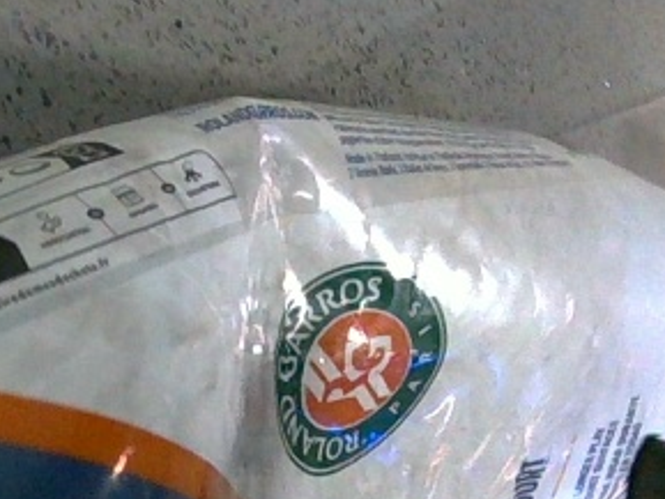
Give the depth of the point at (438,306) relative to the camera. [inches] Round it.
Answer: 5 in
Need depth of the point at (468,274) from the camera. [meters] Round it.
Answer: 0.14 m
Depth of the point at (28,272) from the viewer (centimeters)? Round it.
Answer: 8 cm
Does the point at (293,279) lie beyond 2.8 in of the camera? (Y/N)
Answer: Y
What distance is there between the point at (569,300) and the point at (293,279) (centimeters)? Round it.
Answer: 7 cm
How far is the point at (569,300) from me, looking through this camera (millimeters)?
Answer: 160 mm
